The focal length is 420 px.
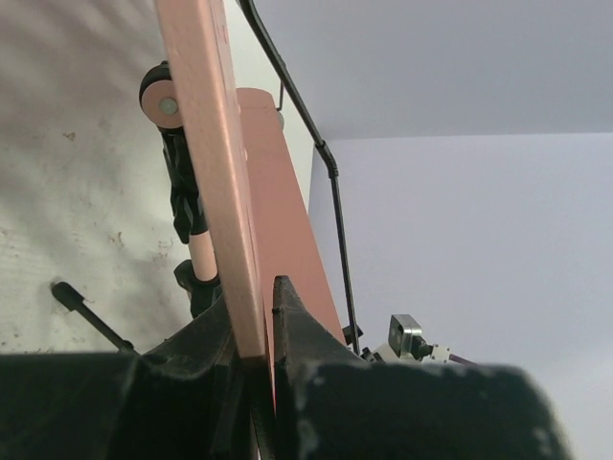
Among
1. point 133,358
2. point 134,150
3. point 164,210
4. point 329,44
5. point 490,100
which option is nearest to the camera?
point 133,358

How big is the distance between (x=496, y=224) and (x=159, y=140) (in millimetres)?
737

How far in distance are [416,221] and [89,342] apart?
74.4 cm

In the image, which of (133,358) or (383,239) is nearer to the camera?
(133,358)

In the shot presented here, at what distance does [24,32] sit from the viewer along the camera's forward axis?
26.2cm

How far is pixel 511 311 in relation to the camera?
86.2 cm

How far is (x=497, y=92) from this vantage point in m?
0.754

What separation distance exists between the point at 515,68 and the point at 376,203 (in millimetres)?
383

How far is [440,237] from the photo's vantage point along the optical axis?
914 mm

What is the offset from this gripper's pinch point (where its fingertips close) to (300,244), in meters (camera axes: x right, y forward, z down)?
(0.010, 0.086, -0.010)

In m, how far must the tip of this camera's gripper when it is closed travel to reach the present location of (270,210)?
0.100

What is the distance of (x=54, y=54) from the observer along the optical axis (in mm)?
284

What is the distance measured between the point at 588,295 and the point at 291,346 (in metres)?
0.948

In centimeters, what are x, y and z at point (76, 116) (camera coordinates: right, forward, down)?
(-17.6, 30.6, -8.7)

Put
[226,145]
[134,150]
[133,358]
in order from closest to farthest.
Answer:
[133,358] < [226,145] < [134,150]

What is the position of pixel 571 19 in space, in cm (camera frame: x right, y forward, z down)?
(34.7, 56.2, -27.6)

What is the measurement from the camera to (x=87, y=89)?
31.5 centimetres

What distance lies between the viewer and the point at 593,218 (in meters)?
0.860

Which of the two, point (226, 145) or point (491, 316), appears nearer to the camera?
point (226, 145)

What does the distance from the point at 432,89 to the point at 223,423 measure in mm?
783

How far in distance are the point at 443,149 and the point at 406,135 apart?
3.44 inches

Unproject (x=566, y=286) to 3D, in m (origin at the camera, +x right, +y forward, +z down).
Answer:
(0.518, 0.850, 0.112)

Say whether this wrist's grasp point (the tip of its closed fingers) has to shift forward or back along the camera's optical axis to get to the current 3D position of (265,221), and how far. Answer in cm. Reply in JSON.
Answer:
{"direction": "forward", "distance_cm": 8.6}

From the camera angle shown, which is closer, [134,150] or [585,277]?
[134,150]

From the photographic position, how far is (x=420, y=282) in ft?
2.972

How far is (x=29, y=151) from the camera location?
0.879 ft

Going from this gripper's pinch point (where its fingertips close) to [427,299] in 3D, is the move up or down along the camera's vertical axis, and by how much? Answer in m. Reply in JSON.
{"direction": "down", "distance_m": 0.129}
